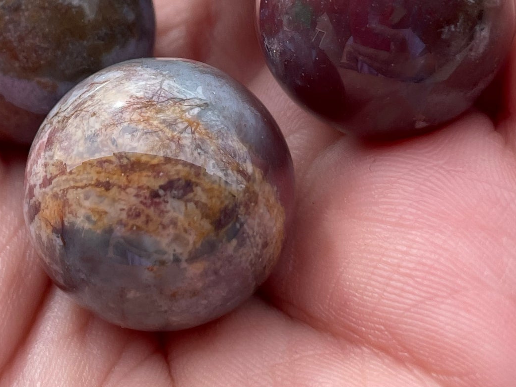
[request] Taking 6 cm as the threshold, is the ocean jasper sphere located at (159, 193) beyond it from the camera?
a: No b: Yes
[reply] b
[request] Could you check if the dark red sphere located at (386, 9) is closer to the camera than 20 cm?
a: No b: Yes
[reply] b
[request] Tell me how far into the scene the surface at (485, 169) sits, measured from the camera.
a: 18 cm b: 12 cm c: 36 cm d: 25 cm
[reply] b
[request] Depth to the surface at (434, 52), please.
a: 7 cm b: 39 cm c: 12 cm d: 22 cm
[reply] c
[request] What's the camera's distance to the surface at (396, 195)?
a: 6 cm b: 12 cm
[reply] b
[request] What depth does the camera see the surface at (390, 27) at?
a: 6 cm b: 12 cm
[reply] b
